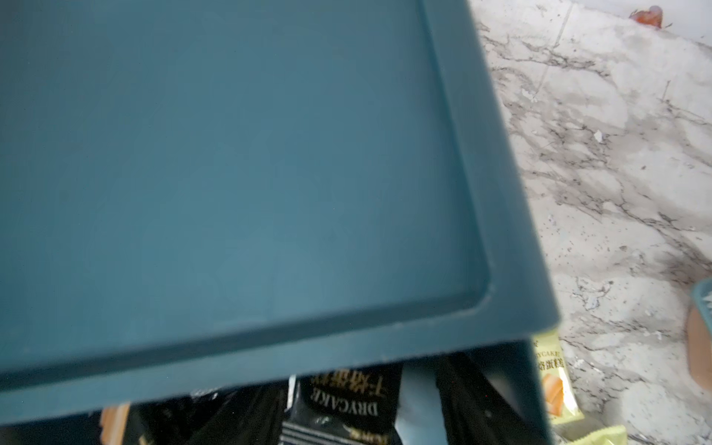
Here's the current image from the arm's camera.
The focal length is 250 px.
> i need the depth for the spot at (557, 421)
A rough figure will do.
23 cm
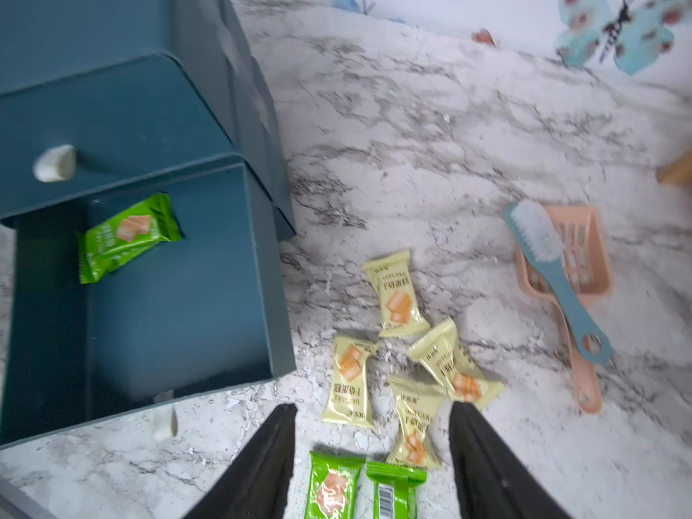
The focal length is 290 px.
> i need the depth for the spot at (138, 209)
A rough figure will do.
28 cm
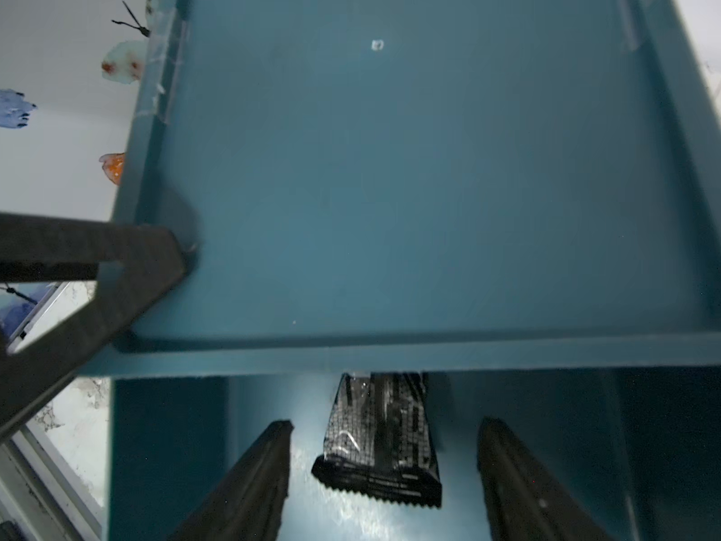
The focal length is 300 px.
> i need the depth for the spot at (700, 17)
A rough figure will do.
28 cm
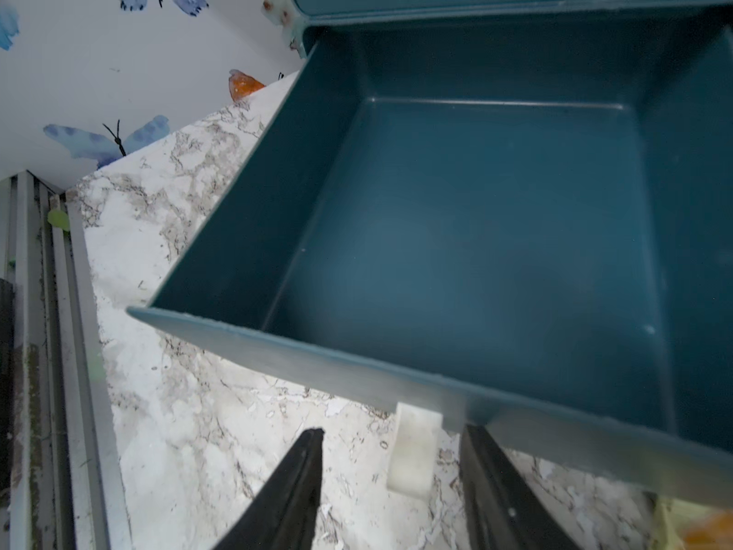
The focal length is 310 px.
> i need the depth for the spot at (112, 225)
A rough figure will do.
35 cm
